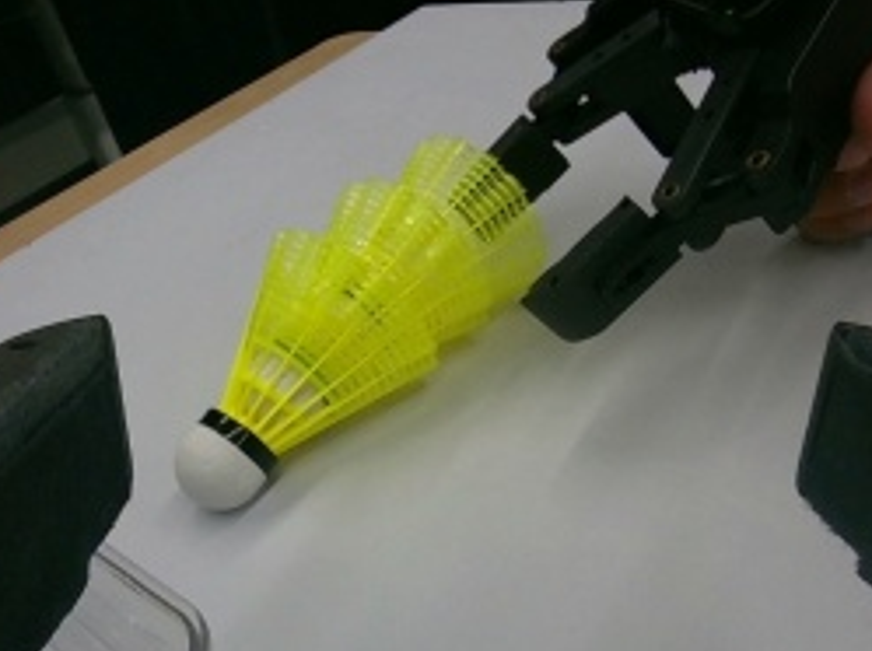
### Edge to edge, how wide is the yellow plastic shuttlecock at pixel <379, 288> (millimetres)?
The yellow plastic shuttlecock at pixel <379, 288>: about 60 millimetres.

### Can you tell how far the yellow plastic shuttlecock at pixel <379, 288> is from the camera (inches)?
Somewhere near 9.0 inches.

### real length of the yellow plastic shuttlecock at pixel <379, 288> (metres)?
It measures roughly 0.116 metres.

